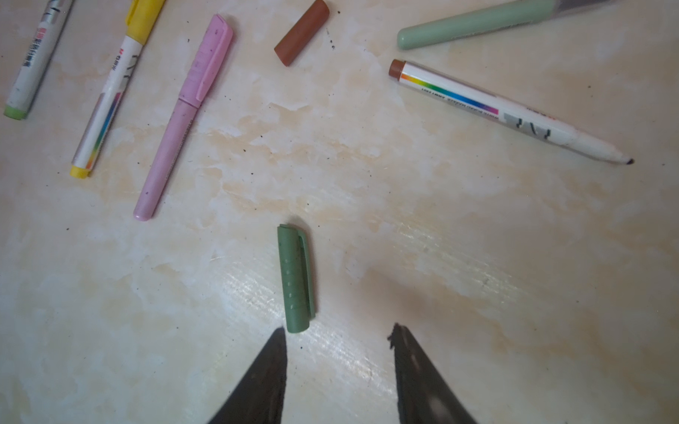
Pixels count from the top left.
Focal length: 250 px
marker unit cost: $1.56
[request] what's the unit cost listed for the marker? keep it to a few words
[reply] $1.56 per marker
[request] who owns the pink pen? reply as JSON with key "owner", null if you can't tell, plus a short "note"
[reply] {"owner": null, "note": "can't tell from a photo"}
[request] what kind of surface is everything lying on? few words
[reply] pale cream, marble-look surface
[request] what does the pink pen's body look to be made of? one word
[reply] plastic
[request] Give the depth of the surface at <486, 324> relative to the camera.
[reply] Roughly 14.0 cm
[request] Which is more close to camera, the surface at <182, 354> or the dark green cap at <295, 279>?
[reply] The dark green cap at <295, 279>
